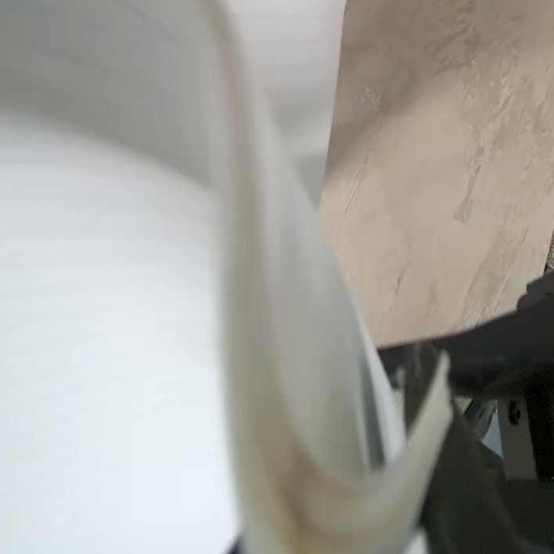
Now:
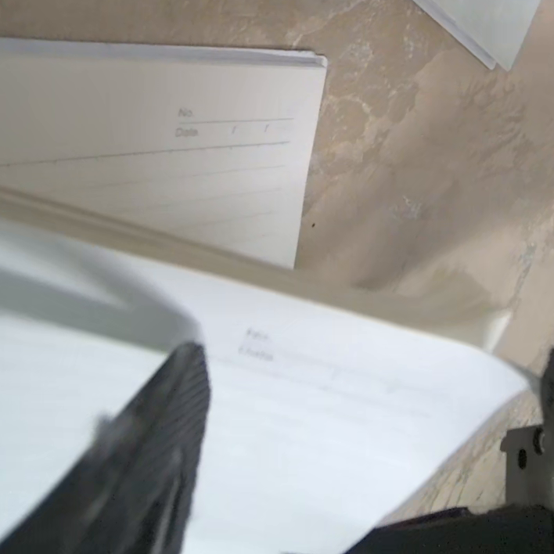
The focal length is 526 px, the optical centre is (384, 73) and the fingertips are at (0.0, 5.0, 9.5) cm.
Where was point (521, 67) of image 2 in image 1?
out of view
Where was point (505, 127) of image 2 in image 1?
[457, 17]
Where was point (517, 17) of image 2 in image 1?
out of view
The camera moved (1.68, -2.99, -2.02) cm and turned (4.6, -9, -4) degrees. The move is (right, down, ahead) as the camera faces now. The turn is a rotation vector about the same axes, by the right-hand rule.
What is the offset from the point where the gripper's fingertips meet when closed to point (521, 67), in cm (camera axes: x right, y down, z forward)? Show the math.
Match in image 1: out of view, so can't triangulate
Depth ≈ 29.1 cm
Right of the camera = (x - centre x) * depth / focal length = (521 - 384) * 29.1 / 526 = 7.6 cm
Down from the camera = (y - centre y) * depth / focal length = (67 - 73) * 29.1 / 526 = -0.3 cm
Offset = (right, down, depth) - fingertips = (7.6, -0.3, 29.1) - (0.0, 5.0, 9.5) = (7.6, -5.3, 19.6) cm
Between the fingers? no
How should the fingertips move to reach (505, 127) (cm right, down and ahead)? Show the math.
Match in image 1: (457, 17)
Lens distortion: small, but non-square pixels can throw off triangulation
Depth ≈ 29.5 cm
Right of the camera ≈ 6.8 cm
Down from the camera ≈ 2.8 cm
Offset = (right, down, depth) - fingertips = (6.8, 2.8, 29.5) - (0.0, 5.0, 9.5) = (6.8, -2.2, 20.0) cm
Between the fingers? no
